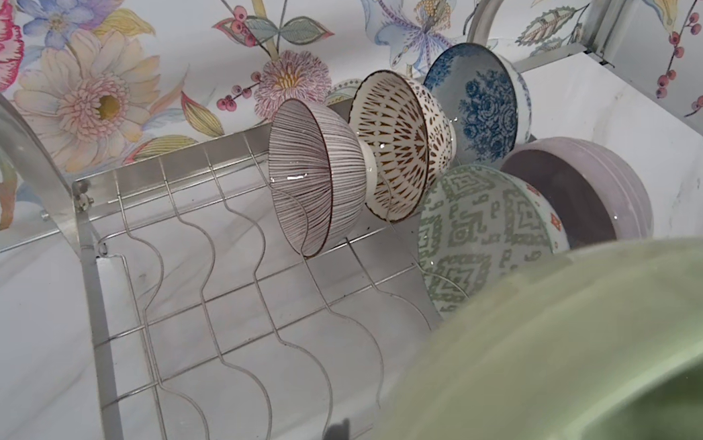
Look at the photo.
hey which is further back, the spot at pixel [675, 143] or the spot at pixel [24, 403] the spot at pixel [675, 143]
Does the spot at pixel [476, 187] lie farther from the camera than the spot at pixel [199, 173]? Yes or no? no
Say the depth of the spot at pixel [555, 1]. 59.3 cm
